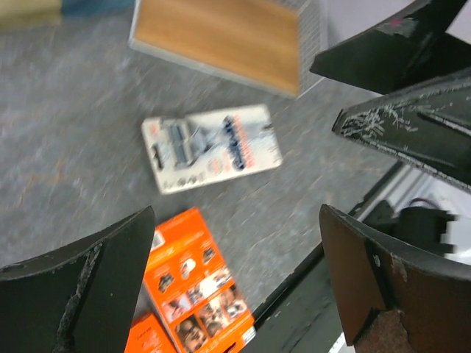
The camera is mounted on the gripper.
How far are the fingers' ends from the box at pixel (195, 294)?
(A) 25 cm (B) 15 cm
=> A
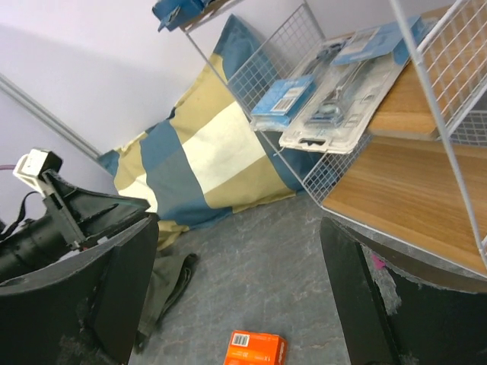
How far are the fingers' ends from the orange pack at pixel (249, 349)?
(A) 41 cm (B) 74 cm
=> A
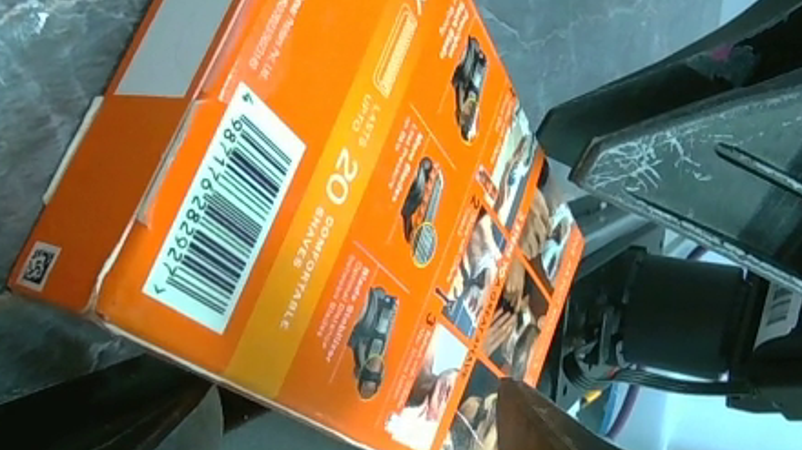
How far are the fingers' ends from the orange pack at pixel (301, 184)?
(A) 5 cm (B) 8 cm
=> A
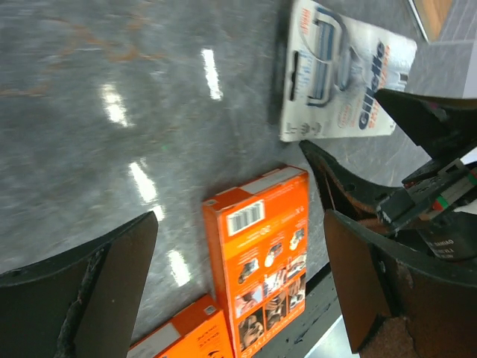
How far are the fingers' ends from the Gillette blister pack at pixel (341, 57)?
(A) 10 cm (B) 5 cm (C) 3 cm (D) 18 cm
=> D
